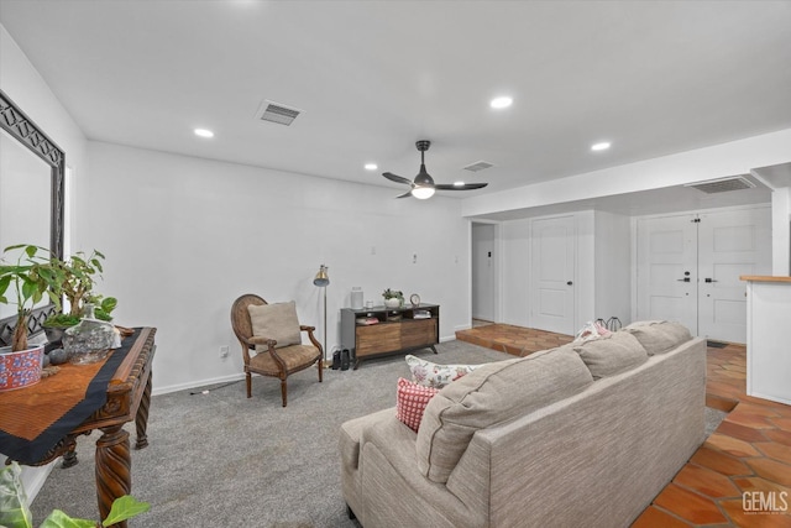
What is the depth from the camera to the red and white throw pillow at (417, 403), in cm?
150.9
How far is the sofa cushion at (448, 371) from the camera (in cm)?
161.1
